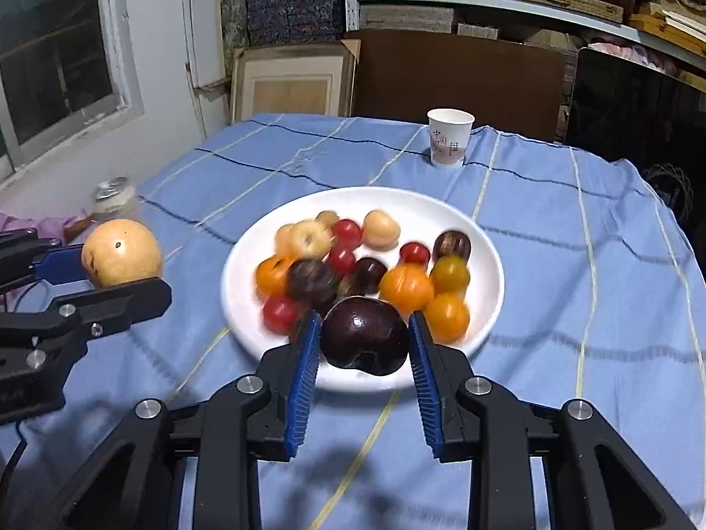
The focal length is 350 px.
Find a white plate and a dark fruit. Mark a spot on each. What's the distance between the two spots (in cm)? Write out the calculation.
White plate: pixel (424, 217), depth ≈ 39.0 cm
Dark fruit: pixel (364, 333), depth ≈ 11.4 cm
Difference in the image plane ≈ 8.5 cm
Depth difference = 39.0 − 11.4 = 27.6 cm
Total distance = √(difference in the image plane² + depth difference²) = √(8.5² + 27.6²) = 28.9 cm
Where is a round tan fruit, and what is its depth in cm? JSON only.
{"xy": [122, 252], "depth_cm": 11.6}
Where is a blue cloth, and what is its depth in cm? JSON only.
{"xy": [610, 300], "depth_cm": 29.4}
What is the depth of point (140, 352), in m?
0.26
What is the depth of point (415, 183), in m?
0.50
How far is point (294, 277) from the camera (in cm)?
27.5
